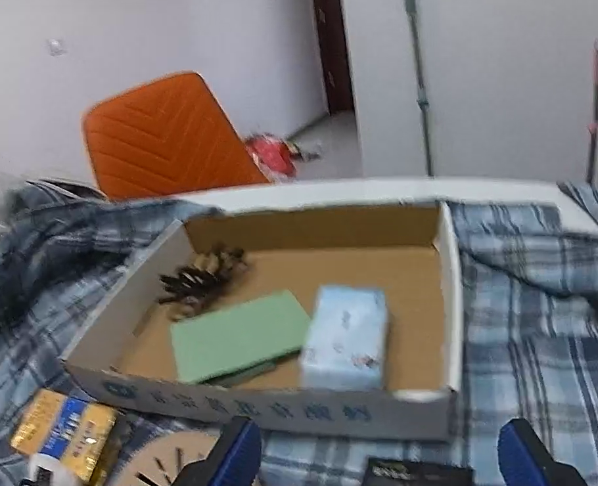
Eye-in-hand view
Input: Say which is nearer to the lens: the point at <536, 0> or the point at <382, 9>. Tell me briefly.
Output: The point at <536, 0> is in front.
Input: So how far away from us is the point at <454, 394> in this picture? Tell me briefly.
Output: About 5.9 inches from the camera.
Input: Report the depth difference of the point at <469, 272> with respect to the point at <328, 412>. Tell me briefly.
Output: 4.3 inches more distance.
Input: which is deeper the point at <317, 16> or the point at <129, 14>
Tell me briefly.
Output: The farther one is the point at <317, 16>.
